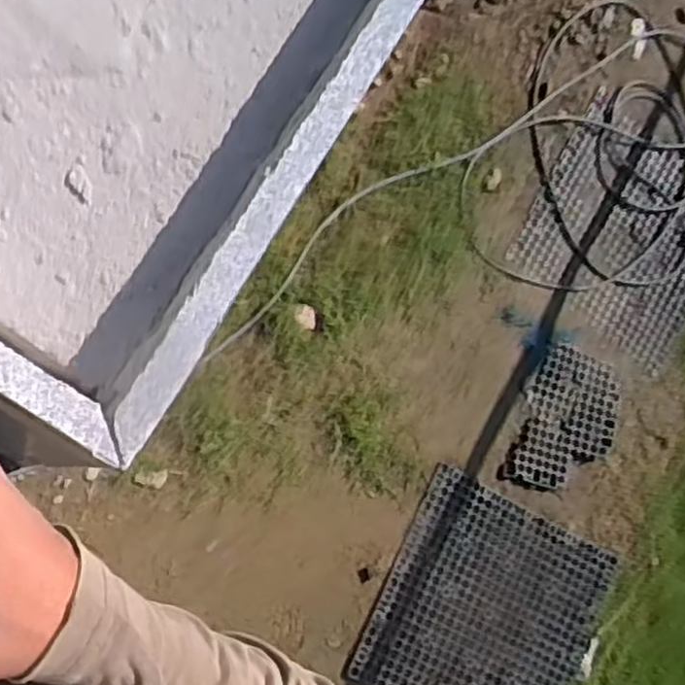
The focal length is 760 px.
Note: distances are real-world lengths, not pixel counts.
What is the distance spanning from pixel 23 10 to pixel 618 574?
64.63 inches

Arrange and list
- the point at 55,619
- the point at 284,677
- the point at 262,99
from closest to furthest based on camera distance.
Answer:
the point at 55,619, the point at 284,677, the point at 262,99

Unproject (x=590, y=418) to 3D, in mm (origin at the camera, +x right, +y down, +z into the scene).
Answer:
(521, 174, 1735)

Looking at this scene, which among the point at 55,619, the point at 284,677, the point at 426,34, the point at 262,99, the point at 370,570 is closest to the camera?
the point at 55,619

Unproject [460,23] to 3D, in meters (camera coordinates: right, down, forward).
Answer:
(0.223, -0.640, 1.723)

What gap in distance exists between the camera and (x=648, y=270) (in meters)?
1.811

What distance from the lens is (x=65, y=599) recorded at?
9.83 inches

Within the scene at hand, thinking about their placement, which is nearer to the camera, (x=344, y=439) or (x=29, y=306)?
(x=29, y=306)

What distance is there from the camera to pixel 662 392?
179.2 cm

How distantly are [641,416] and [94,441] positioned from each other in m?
1.637

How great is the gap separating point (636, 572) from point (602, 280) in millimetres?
630

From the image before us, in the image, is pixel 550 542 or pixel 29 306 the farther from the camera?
pixel 550 542

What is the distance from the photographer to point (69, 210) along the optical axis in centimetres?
38.2

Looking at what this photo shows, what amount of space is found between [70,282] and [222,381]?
1.077 metres

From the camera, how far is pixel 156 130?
0.407 meters

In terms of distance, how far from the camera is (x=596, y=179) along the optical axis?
1.794 meters

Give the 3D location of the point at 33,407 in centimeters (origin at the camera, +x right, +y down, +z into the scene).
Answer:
(-13.6, 2.8, 31.6)

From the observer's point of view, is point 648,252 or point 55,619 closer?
point 55,619

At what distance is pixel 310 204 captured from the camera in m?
1.547

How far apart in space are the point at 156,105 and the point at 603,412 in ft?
5.018

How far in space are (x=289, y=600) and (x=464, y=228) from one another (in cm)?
84.9

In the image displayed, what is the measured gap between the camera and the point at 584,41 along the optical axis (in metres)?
1.806

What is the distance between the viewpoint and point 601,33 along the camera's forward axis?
5.994 ft
